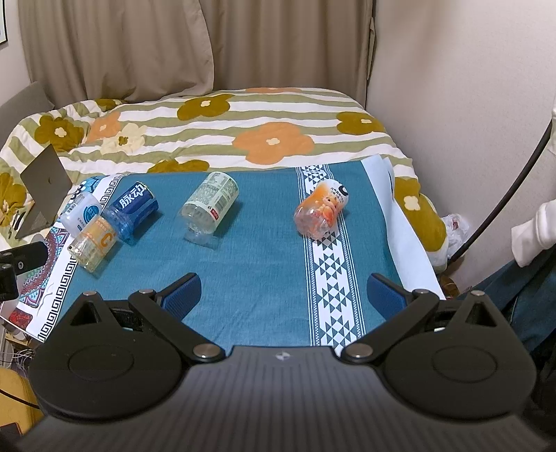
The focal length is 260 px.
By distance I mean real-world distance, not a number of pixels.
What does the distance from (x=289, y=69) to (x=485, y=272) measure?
141.0 cm

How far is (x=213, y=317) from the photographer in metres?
0.305

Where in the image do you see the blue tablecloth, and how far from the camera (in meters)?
[264,250], 0.380 meters

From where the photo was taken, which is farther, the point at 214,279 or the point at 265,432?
the point at 214,279

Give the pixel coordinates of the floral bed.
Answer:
(222, 132)

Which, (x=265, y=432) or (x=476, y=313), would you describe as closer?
(x=265, y=432)

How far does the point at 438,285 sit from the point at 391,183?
0.207 metres

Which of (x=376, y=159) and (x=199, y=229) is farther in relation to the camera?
(x=376, y=159)

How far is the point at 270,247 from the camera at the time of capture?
0.384 m

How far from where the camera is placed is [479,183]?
63.9 centimetres

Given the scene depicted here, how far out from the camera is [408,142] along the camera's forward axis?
1037 mm

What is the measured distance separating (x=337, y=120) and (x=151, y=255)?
0.934 meters

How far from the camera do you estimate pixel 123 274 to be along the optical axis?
340 millimetres

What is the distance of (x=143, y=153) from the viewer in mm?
915

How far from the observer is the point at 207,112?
3.513 ft

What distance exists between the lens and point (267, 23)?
45.03 inches

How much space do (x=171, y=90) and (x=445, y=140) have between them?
56.49 inches

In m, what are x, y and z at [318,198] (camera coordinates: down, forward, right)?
(-0.023, 0.377, 0.054)

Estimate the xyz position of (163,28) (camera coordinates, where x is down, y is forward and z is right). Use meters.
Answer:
(-0.983, 1.014, -0.626)
